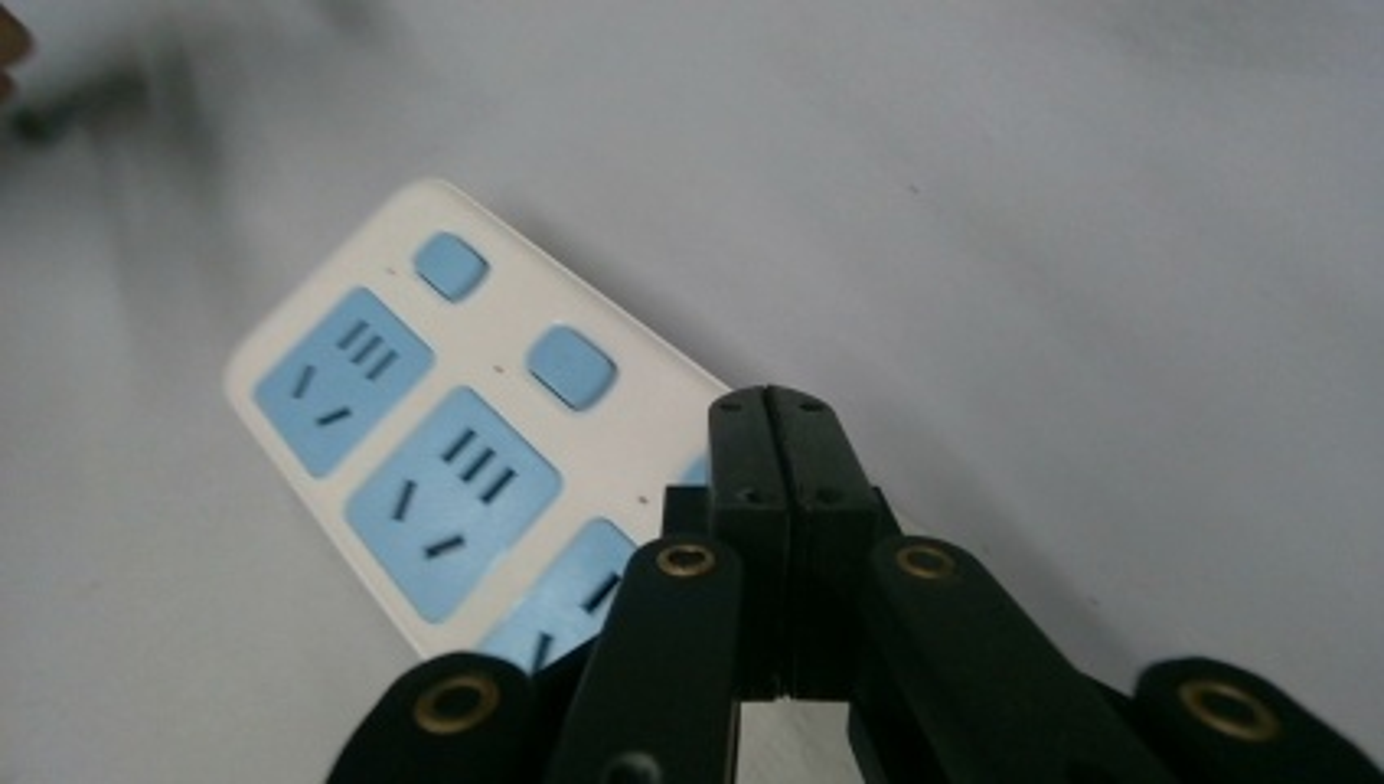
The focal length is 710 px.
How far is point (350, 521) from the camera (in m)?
0.14
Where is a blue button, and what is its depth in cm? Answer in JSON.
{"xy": [572, 367], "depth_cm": 13.6}
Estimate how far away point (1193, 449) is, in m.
0.13
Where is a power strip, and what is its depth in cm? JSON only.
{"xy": [474, 416], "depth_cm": 13.8}
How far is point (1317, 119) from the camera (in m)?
0.15
